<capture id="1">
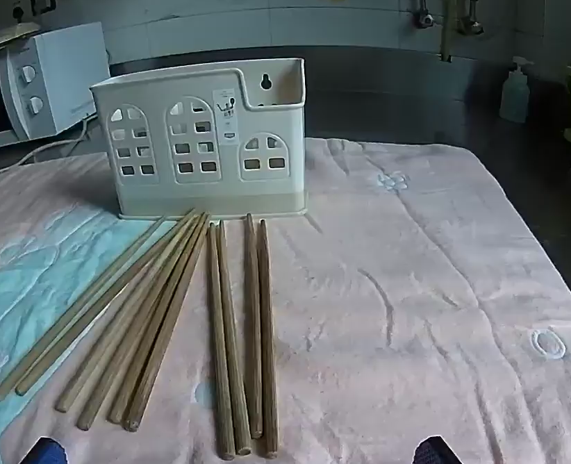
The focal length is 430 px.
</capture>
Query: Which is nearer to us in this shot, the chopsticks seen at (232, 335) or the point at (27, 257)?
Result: chopsticks seen at (232, 335)
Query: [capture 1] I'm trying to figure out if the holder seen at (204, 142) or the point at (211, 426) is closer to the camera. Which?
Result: point at (211, 426)
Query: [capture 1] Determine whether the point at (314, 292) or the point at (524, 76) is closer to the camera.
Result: point at (314, 292)
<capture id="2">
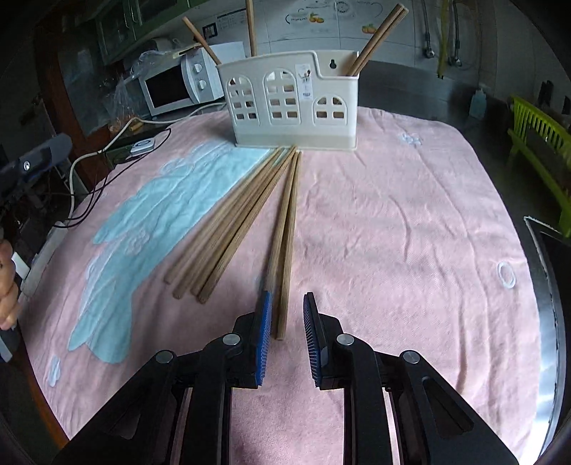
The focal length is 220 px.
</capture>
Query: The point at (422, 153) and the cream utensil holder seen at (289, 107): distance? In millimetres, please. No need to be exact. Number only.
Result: 209
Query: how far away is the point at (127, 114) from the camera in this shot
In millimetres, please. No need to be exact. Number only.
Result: 813
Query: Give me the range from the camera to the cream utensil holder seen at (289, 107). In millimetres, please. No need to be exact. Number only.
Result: 252
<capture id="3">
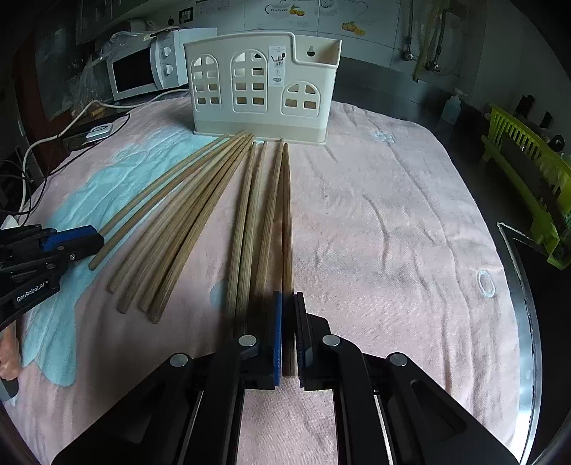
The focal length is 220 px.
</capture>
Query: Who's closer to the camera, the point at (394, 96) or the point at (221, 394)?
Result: point at (221, 394)
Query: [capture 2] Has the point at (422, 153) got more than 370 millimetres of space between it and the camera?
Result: no
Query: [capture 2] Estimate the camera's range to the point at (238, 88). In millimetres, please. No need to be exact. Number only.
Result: 248
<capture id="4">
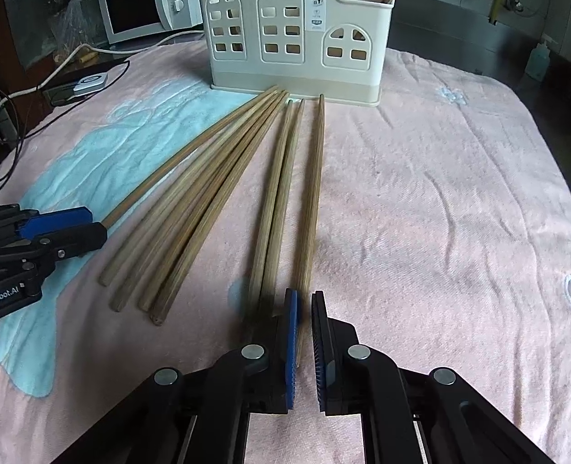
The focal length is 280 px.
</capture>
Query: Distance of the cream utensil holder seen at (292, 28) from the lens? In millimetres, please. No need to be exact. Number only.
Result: 207
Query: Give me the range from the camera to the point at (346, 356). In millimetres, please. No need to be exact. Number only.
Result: 77
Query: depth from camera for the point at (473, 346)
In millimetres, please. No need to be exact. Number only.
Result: 112
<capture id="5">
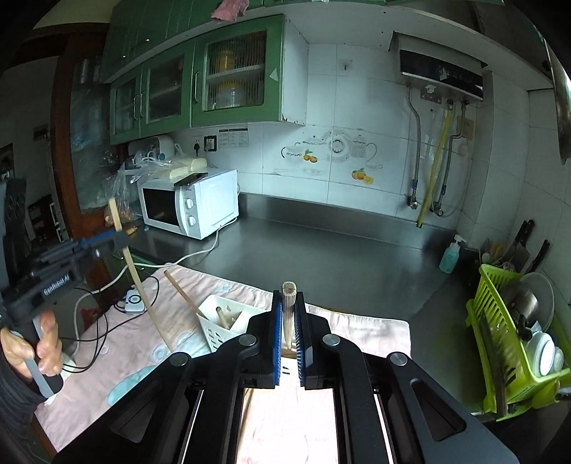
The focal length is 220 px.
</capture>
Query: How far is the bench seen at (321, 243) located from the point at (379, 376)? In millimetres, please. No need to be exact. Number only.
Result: 868
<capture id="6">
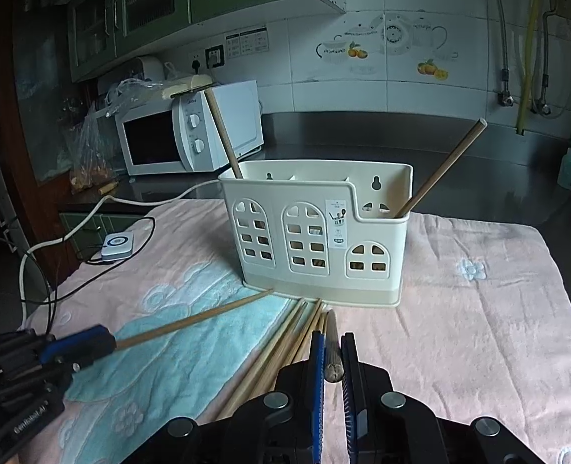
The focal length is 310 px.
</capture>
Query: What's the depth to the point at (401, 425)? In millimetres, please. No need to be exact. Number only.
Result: 62
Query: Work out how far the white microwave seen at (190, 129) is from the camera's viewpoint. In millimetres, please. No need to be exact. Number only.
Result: 823
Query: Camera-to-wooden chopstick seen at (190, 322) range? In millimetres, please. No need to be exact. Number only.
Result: 338
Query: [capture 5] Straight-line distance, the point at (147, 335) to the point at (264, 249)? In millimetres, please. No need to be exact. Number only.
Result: 532
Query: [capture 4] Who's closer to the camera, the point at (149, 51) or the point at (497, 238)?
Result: point at (497, 238)
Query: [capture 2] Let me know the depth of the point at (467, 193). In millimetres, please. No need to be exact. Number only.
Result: 202
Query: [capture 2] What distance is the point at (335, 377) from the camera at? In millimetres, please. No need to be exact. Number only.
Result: 65
